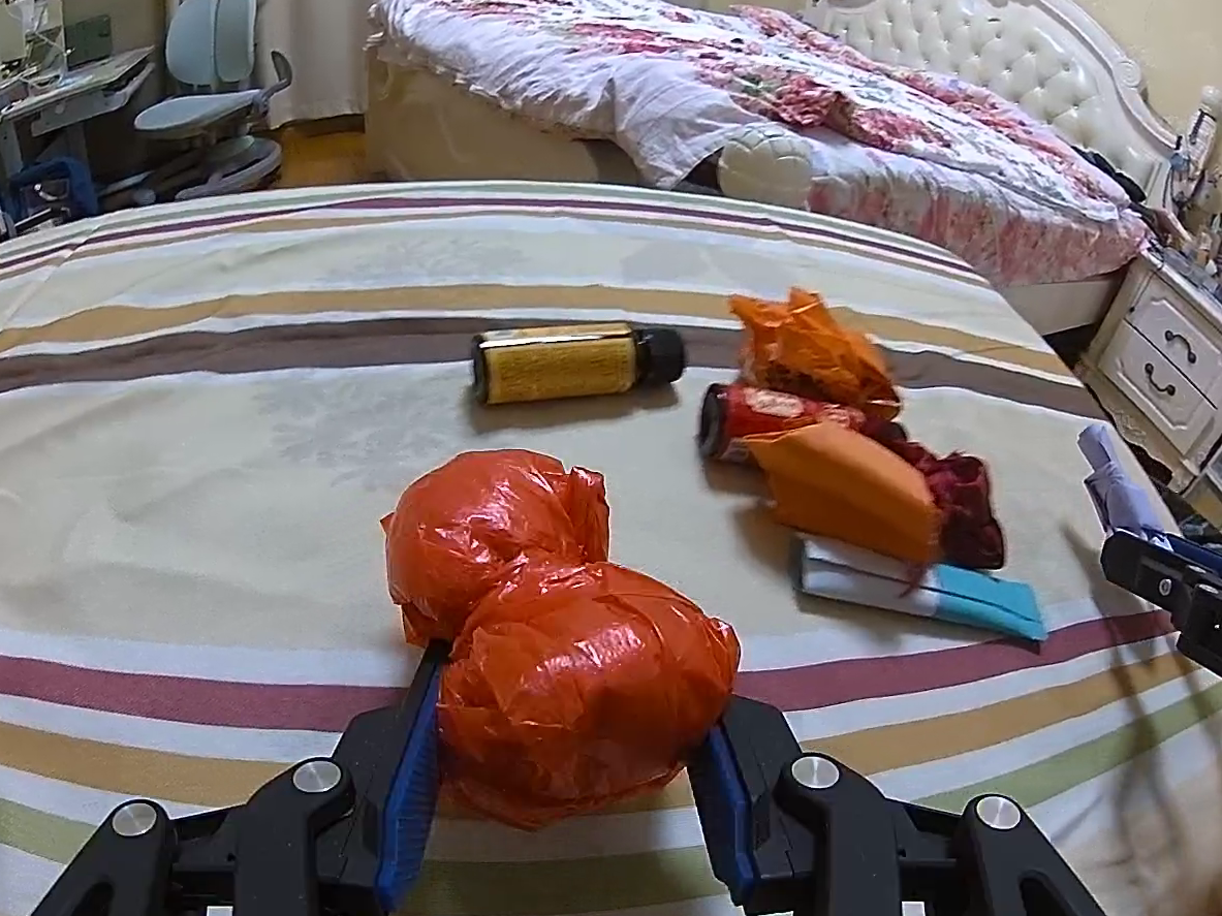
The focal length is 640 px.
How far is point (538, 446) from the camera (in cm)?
19.6
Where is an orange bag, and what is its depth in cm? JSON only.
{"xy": [581, 687], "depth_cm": 8.5}
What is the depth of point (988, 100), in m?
1.339
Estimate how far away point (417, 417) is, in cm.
20.1
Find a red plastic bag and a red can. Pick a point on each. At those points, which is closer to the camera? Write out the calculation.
Red plastic bag: pixel (489, 514), depth ≈ 11.1 cm
Red can: pixel (735, 412), depth ≈ 18.1 cm
Compare the depths: 11.1 < 18.1
Closer to the camera: red plastic bag
